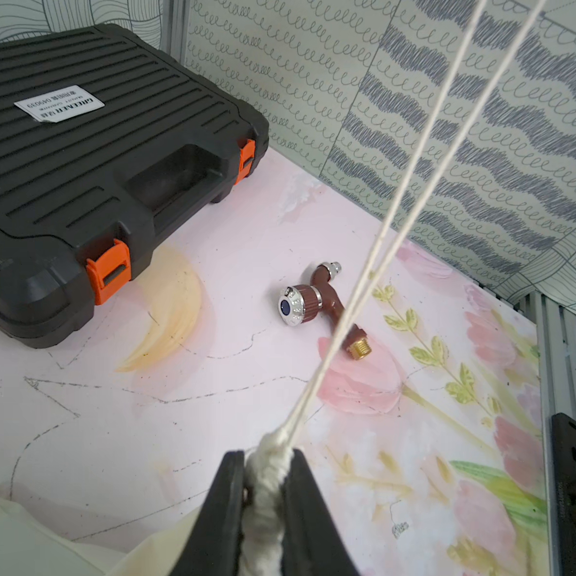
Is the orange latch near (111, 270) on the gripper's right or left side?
left
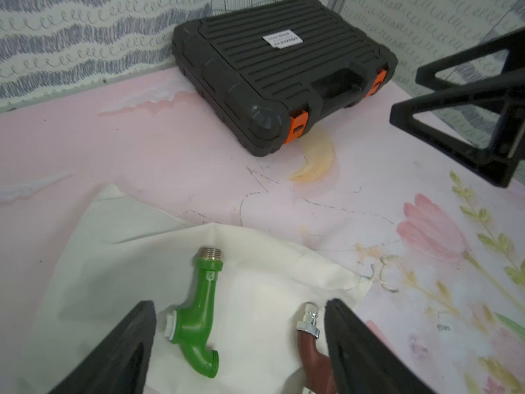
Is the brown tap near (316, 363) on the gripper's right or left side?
right
